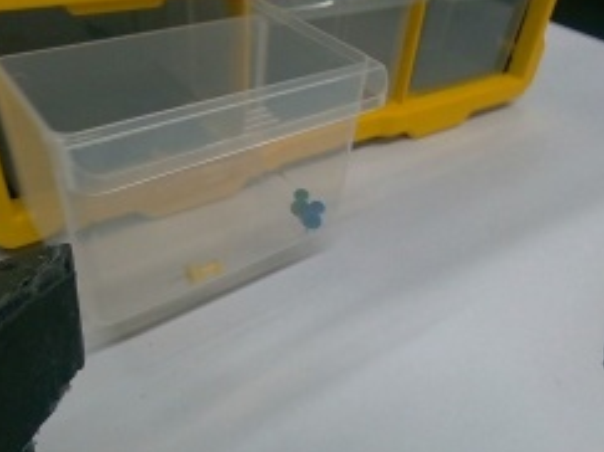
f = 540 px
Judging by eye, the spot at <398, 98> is 35.9 cm from the camera.
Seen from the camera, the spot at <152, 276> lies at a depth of 19.3 cm.
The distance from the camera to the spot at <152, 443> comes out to 18.5 cm.
